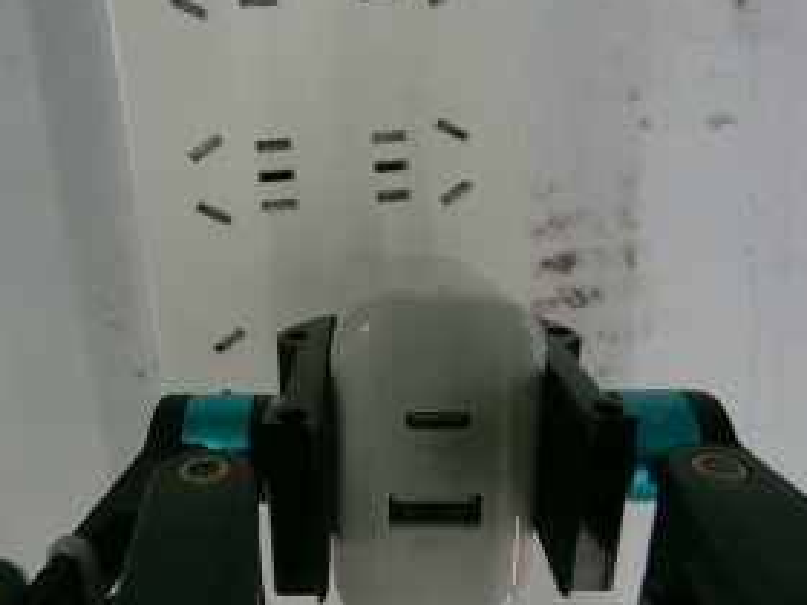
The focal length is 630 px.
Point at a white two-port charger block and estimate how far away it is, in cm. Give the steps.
Pixel: (439, 341)
Endpoints: (338, 442), (534, 442)
Apparent size = 534 - 338 = 196 px
True size ≈ 2.8 cm
Depth = focal length * true size / apparent size = 630 * 2.8 / 196 = 9.0 cm
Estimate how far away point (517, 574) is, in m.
0.095
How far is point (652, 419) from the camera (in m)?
0.085
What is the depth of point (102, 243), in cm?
16.1
